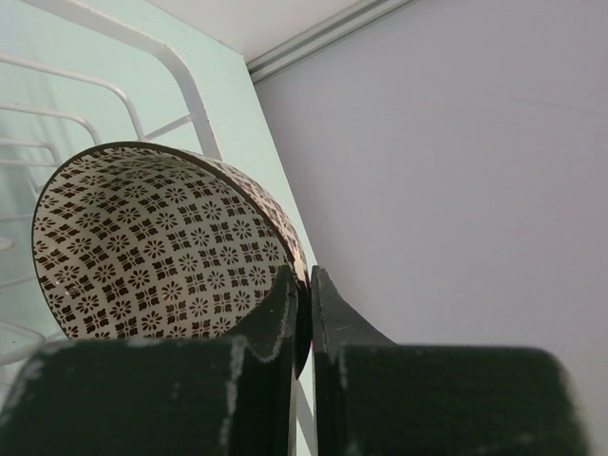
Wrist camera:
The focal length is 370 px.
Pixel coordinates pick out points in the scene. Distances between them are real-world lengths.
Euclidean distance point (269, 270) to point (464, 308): 19.8 inches
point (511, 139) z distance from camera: 21.2 inches
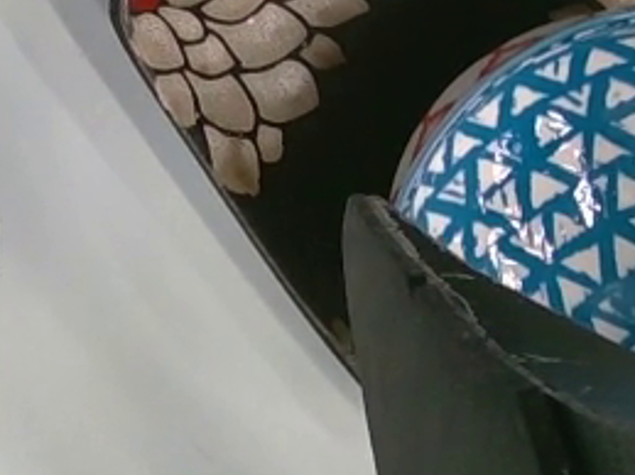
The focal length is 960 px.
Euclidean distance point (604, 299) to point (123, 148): 5.6 inches
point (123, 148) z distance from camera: 10.6 inches
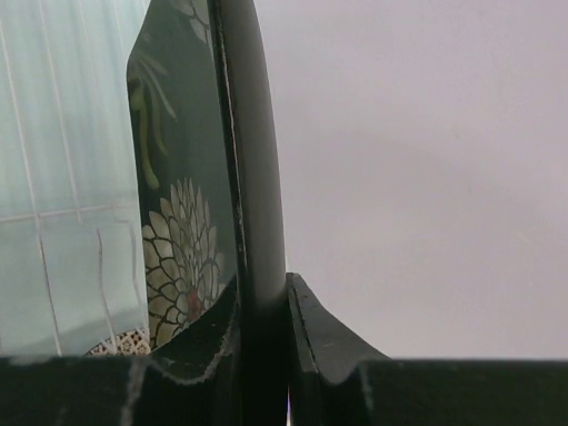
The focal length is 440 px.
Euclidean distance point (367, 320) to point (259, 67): 16.8 inches
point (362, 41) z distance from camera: 17.4 inches
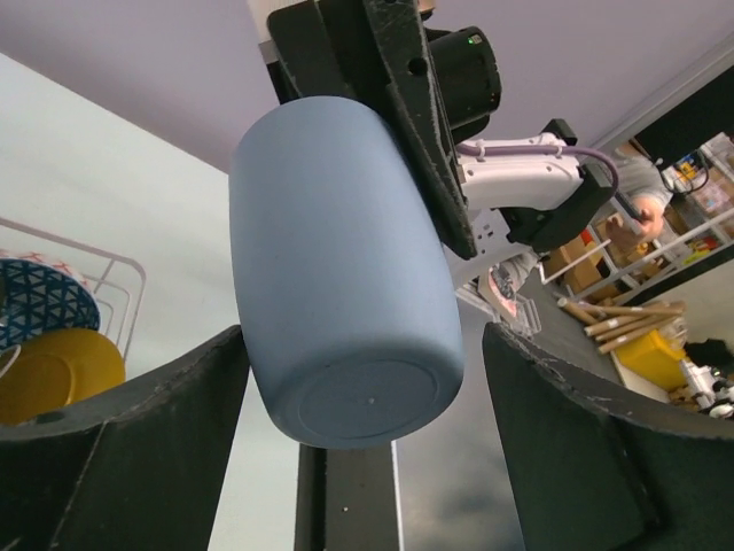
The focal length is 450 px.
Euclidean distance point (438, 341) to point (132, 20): 29.0 inches
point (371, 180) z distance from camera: 5.7 inches
